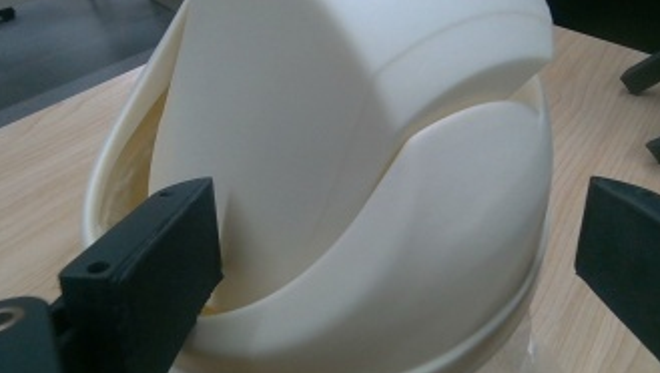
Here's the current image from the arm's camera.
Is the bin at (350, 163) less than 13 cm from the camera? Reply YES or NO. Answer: YES
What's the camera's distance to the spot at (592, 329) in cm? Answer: 23.0
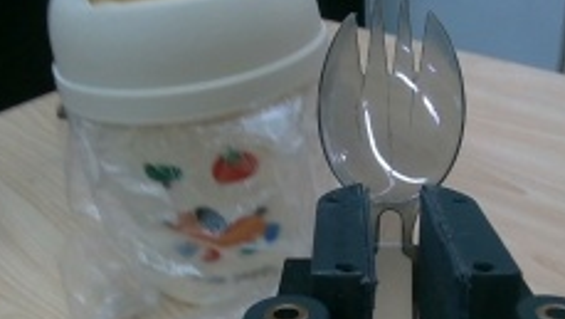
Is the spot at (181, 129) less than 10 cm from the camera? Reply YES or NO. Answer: NO
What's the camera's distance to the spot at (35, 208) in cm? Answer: 43.0
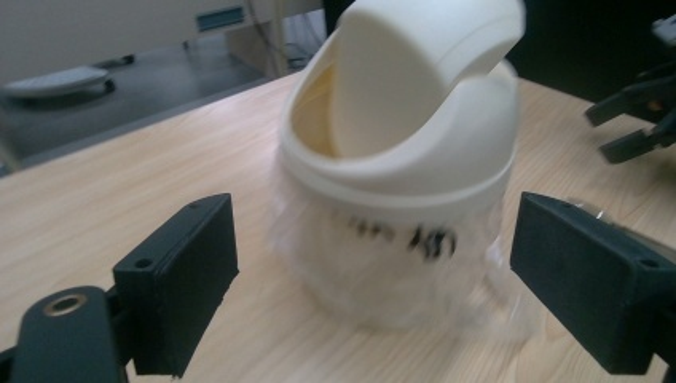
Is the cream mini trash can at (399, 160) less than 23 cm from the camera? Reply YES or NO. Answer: YES
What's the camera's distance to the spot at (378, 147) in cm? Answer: 18.4
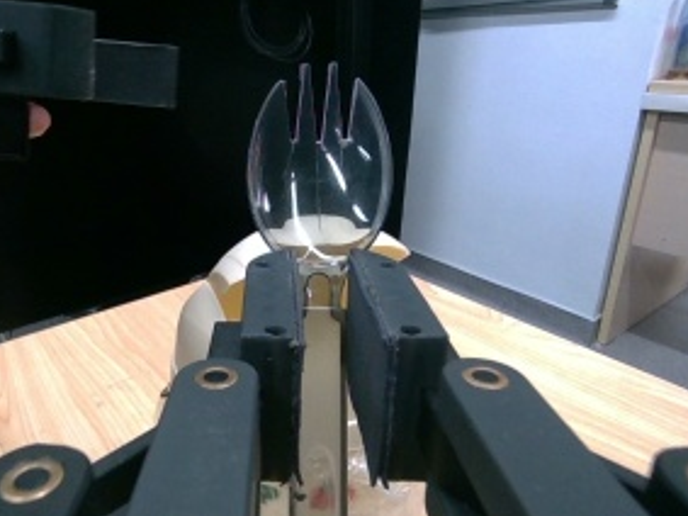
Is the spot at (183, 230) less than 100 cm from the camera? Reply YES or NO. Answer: NO
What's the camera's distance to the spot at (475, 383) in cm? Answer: 6.8
